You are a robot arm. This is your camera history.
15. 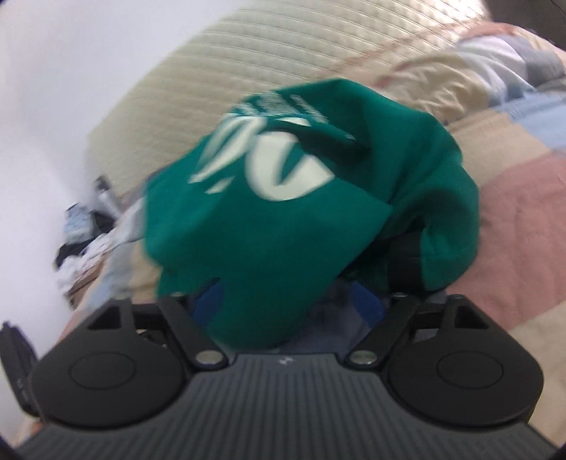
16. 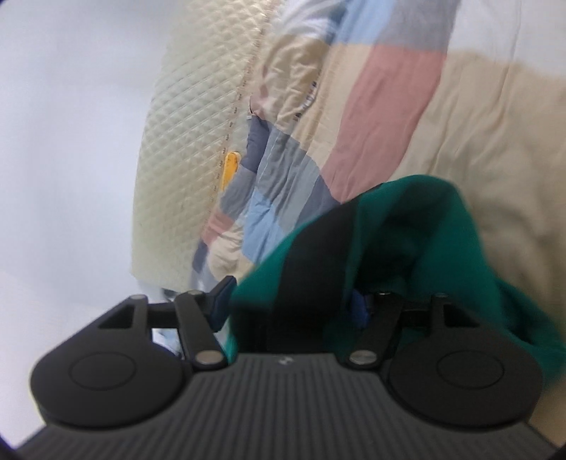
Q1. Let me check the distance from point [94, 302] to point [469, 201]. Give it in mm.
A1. 1975 millimetres.

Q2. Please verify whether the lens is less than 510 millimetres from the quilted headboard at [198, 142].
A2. No.

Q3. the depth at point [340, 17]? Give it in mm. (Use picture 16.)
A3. 444 millimetres.

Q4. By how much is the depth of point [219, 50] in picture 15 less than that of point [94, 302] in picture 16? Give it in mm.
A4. 654 millimetres.

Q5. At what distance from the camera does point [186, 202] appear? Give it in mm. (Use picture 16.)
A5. 1069 millimetres.

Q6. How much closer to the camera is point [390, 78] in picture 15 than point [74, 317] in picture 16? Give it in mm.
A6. 742 millimetres.

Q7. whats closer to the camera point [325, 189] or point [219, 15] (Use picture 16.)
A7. Point [325, 189].

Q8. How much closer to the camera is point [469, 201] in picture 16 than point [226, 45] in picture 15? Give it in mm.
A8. 539 millimetres.

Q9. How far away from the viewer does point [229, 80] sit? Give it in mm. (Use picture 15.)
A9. 759 millimetres.

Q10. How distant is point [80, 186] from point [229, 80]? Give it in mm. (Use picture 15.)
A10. 1042 millimetres.

